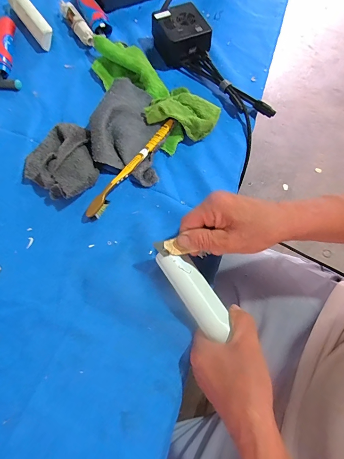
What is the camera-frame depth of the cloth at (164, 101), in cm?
43.7
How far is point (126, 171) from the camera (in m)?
0.392
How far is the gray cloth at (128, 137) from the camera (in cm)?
41.2
